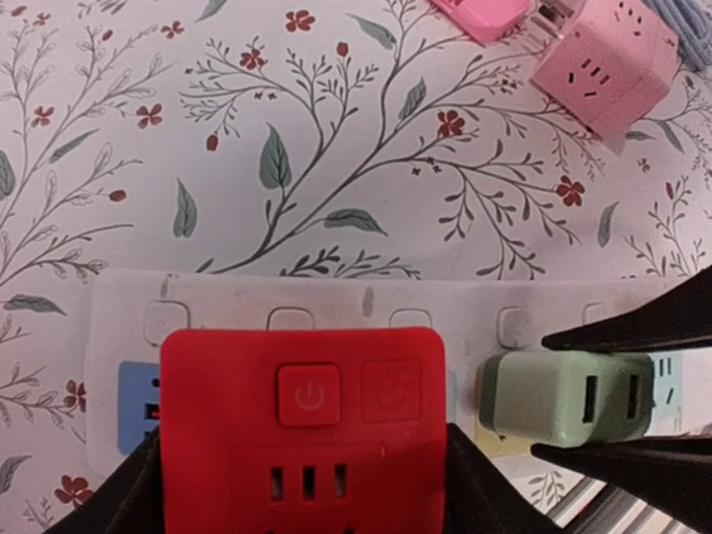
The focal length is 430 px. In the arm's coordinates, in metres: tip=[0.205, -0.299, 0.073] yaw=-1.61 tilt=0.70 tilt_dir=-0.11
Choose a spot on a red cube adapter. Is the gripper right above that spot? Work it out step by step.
Red cube adapter: at (301, 434)
Where the gripper would land: (305, 453)
Error right in the picture ~ -0.001 m
Error up in the picture ~ 0.008 m
Picture right, in the arm's axes = (cos(yaw), sin(yaw)) = (cos(-1.61), sin(-1.61)) = (-0.039, -0.999)
Picture up, in the arm's axes = (-sin(yaw), cos(yaw)) = (0.999, -0.039)
Move = error right * picture right + error up * picture up = -0.001 * (-0.039, -0.999) + 0.008 * (0.999, -0.039) = (0.008, 0.001) m
Target = tip + move = (0.205, -0.299) + (0.008, 0.001) = (0.213, -0.298) m
Length of the move = sqrt(0.008**2 + 0.001**2) = 0.008 m
Lined up (within 0.02 m)? 0.008 < 0.02, so yes
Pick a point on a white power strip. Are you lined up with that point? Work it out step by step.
White power strip: at (486, 318)
Where the gripper would land: (305, 453)
Error right in the picture ~ 0.070 m
Error up in the picture ~ 0.034 m
Picture right, in the arm's axes = (cos(yaw), sin(yaw)) = (cos(-1.61), sin(-1.61)) = (-0.039, -0.999)
Picture up, in the arm's axes = (-sin(yaw), cos(yaw)) = (0.999, -0.039)
Move = error right * picture right + error up * picture up = 0.070 * (-0.039, -0.999) + 0.034 * (0.999, -0.039) = (0.031, -0.071) m
Target = tip + move = (0.205, -0.299) + (0.031, -0.071) = (0.236, -0.370) m
Length of the move = sqrt(0.031**2 + (-0.071)**2) = 0.077 m
Lined up (within 0.02 m)? 0.077 >= 0.02, so no
